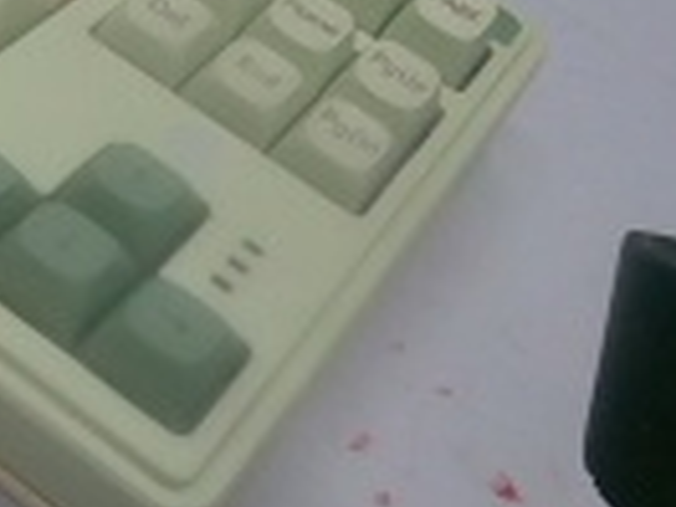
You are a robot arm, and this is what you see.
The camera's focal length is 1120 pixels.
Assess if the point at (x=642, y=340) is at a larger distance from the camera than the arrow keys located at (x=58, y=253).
no
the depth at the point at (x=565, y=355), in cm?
about 23.5 cm
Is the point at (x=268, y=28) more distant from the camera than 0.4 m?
no
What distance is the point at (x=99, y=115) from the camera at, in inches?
about 7.2 in
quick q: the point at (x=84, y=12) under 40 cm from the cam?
yes
